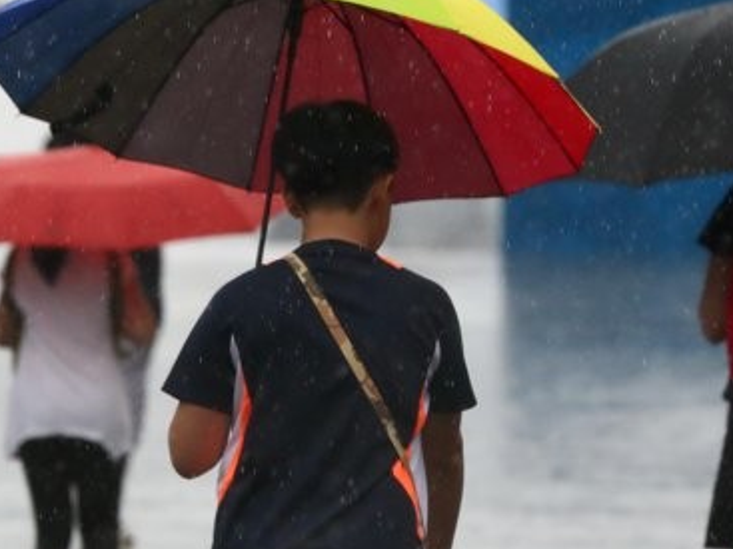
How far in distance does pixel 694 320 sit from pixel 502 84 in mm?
34500

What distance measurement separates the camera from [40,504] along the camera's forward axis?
19112 mm

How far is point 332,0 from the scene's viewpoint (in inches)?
484

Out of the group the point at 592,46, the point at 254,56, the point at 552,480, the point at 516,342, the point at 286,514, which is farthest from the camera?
the point at 592,46

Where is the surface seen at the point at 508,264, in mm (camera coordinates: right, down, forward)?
(1242, -87, 62799)

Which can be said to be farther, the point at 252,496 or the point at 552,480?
the point at 552,480

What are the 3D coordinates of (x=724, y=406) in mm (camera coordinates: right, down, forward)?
(1676, 618, 33604)

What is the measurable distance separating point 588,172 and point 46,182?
12.4 ft

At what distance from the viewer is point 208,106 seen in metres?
12.8

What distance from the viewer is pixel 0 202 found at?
18.1m

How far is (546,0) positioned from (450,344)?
55.4 metres

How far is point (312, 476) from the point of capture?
10794 mm

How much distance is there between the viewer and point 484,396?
34658 mm

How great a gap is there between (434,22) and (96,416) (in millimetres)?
7623

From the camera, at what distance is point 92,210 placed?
58.7ft

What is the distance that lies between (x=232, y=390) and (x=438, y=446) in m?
0.47

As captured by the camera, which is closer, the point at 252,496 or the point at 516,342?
the point at 252,496

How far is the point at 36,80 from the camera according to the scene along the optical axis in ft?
41.9

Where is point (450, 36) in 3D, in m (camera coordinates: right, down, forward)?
(0.14, -0.41, 12.36)

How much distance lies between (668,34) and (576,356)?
24.7 meters

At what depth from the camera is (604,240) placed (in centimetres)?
6640

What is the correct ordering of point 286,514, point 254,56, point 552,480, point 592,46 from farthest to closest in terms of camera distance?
1. point 592,46
2. point 552,480
3. point 254,56
4. point 286,514

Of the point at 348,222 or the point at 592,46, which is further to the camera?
the point at 592,46
